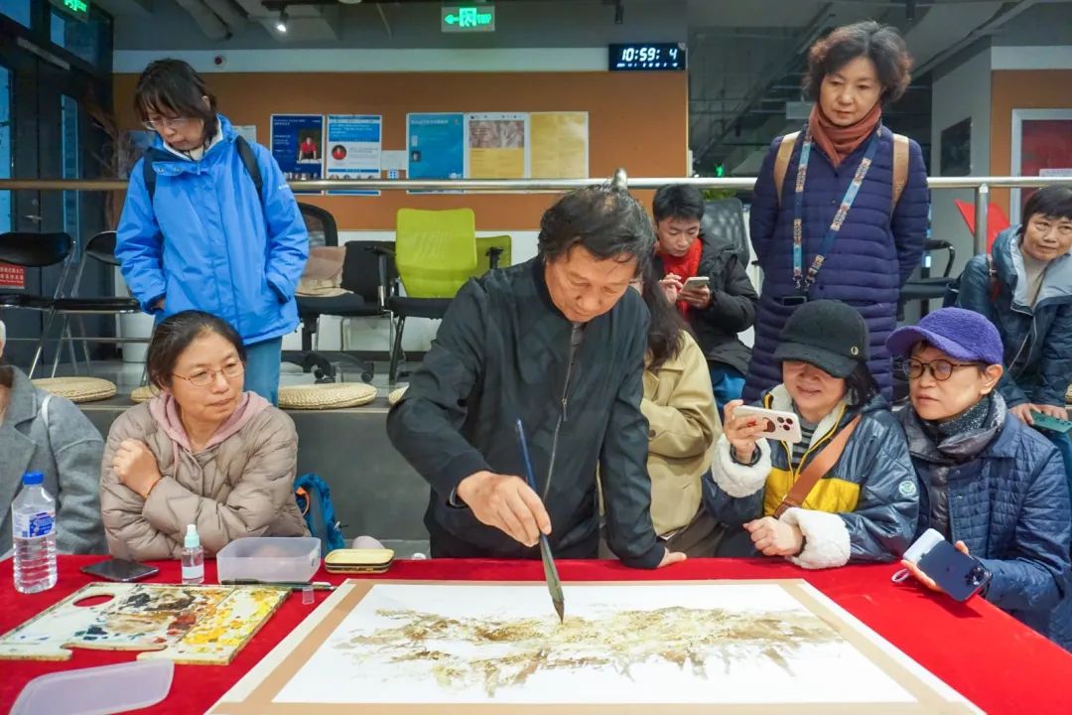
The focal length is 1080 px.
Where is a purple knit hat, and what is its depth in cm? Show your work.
Pixel: (951, 336)
Endpoints: (889, 334), (1001, 339)
Size in the image = sqrt((1001 - 889)^2 + (339 - 334)^2) = 112 px
Real size: about 24.2 cm
Depth = focal length * real size / size in the image = 1080 * 24.2 / 112 = 233.4 cm
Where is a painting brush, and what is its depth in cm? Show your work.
Pixel: (544, 541)
Endpoints: (518, 419), (563, 621)
Size in the image = sqrt((563 - 518)^2 + (621 - 419)^2) = 207 px
Real size: about 33.5 cm
Depth = focal length * real size / size in the image = 1080 * 33.5 / 207 = 174.8 cm
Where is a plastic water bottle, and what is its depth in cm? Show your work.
Pixel: (34, 536)
Endpoints: (32, 472), (35, 593)
Size in the image = sqrt((35 - 32)^2 + (593 - 472)^2) = 121 px
Real size: about 21.9 cm
Depth = focal length * real size / size in the image = 1080 * 21.9 / 121 = 195.5 cm
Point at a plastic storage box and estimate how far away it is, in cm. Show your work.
Pixel: (269, 558)
Endpoints: (215, 563), (320, 555)
Size in the image = sqrt((320 - 215)^2 + (563 - 555)^2) = 105 px
Real size: about 18.7 cm
Depth = focal length * real size / size in the image = 1080 * 18.7 / 105 = 192.3 cm
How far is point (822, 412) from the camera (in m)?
2.376
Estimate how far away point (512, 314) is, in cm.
206.6
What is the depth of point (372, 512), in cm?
398.1
